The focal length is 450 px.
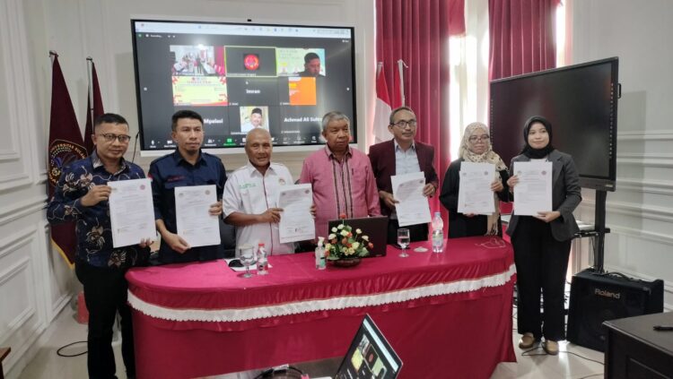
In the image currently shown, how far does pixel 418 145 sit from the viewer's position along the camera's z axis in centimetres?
319

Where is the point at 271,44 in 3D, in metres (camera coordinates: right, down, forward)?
(-0.56, -1.25, 3.87)

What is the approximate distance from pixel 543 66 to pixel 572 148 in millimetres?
1470

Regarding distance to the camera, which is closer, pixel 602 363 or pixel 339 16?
pixel 602 363

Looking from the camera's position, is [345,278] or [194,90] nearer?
[345,278]

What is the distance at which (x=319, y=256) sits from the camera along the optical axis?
2.39 meters

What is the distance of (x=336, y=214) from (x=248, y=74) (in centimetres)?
171

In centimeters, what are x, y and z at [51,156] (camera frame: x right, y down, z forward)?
(-222, -26, 349)

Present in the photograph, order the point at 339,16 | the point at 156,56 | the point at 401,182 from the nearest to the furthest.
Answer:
the point at 401,182
the point at 156,56
the point at 339,16

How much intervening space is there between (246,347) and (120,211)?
0.93 meters

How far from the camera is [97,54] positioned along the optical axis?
3801 millimetres

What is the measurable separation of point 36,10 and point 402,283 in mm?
3563

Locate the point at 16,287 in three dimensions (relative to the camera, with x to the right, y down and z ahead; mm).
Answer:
(-2107, 644, 2957)

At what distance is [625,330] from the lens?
5.71ft

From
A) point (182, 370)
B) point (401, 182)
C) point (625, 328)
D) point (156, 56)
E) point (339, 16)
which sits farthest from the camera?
point (339, 16)

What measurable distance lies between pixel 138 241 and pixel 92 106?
1803 mm

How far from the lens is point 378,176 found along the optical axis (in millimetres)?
3201

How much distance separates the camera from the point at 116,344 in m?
3.36

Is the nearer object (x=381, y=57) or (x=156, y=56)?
(x=156, y=56)

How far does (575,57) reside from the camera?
164 inches

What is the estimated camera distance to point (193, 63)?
3.71 meters

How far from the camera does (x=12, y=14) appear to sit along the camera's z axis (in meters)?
3.06

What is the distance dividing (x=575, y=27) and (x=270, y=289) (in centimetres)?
381
